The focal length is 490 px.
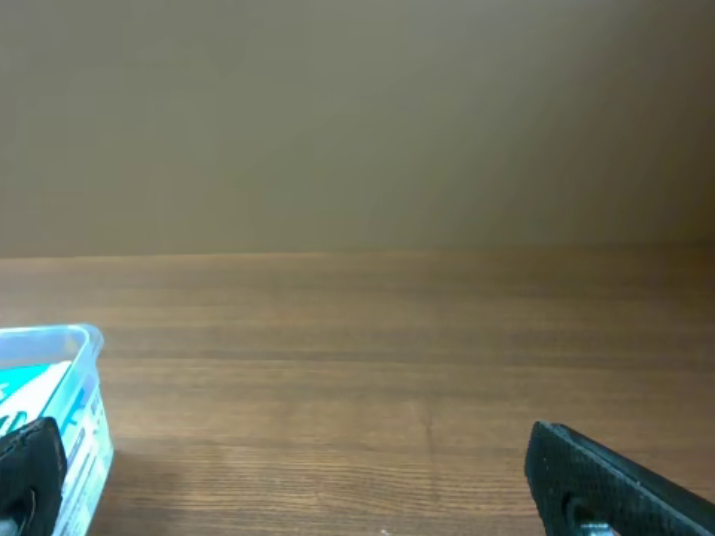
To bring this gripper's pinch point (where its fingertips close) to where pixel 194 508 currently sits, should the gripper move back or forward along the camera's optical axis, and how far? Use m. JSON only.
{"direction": "forward", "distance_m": 0.192}

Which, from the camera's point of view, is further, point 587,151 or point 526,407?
point 587,151

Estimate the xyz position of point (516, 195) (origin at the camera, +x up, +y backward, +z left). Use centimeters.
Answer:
(8.8, -61.2, -19.2)

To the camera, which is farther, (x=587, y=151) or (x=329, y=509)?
(x=587, y=151)

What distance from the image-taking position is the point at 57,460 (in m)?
0.09

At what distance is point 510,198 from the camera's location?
2.013 feet

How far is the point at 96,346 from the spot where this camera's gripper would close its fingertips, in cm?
23.8

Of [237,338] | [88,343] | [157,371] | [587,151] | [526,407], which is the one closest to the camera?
[88,343]

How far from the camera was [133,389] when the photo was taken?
38.2 cm

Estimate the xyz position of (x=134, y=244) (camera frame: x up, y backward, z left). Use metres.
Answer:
(0.031, -0.612, 0.295)

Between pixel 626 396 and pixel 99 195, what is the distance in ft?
1.95

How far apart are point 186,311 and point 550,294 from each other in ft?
1.26

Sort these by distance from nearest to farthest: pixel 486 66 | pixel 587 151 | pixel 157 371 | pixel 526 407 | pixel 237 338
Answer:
pixel 526 407 < pixel 157 371 < pixel 237 338 < pixel 486 66 < pixel 587 151

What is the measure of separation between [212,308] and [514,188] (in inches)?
15.20

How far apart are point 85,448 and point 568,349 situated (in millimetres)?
388

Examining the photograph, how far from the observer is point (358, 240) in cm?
62.7

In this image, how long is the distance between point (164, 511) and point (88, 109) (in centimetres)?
45.9

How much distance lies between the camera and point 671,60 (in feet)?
1.81

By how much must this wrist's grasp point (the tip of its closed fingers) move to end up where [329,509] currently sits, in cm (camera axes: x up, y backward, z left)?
(-11.1, -19.6, 0.7)

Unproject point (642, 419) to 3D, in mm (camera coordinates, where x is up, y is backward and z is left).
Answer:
(-109, -369, -204)

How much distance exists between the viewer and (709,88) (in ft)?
1.87

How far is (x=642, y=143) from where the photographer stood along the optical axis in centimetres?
59.3

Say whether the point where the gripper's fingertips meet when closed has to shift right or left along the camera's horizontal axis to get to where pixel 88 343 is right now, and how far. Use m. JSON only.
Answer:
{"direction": "left", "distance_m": 0.151}

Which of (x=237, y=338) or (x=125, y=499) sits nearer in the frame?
(x=125, y=499)

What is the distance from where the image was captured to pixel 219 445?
331 mm

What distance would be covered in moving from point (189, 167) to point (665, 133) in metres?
0.56

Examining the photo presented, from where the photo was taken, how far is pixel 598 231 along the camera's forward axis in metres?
0.64
